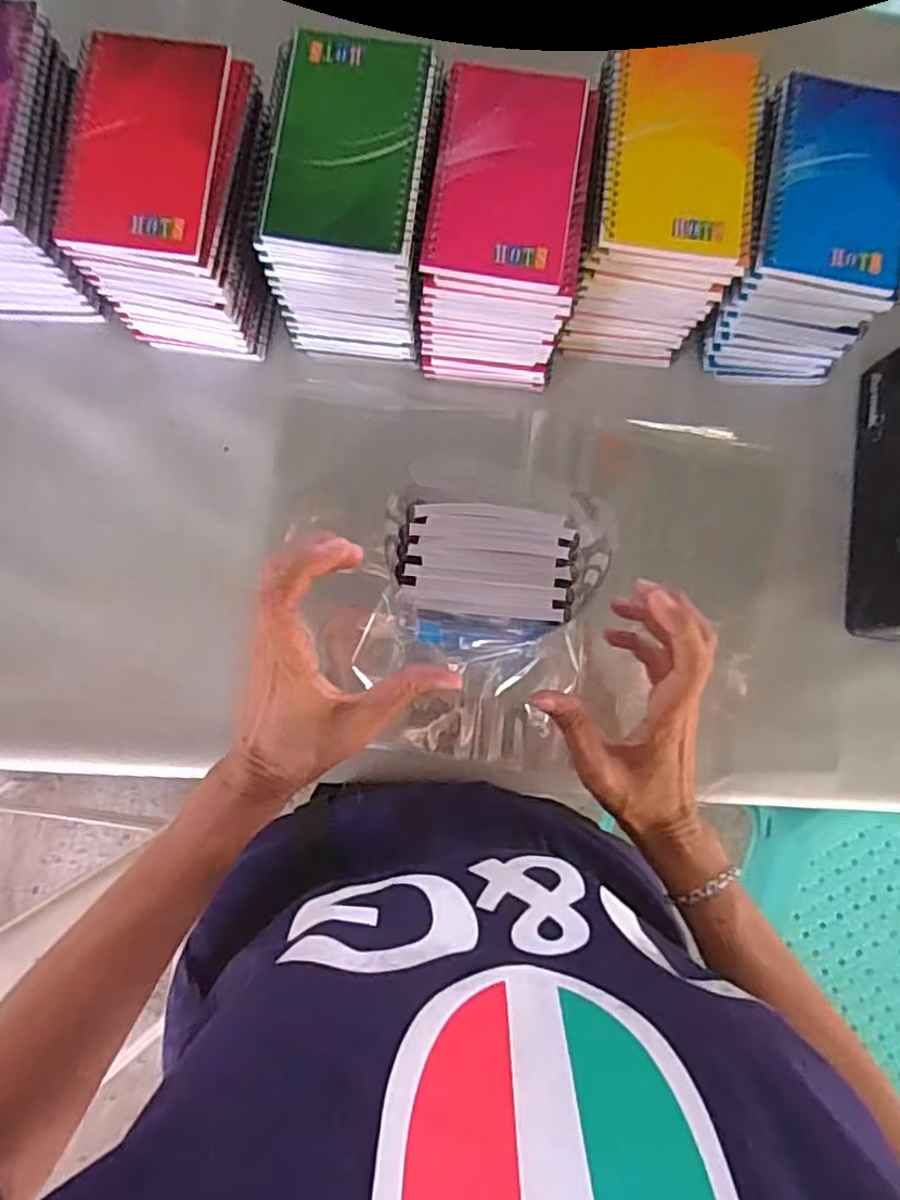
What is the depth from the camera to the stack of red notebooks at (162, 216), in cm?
44.9
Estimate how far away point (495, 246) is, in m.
0.41
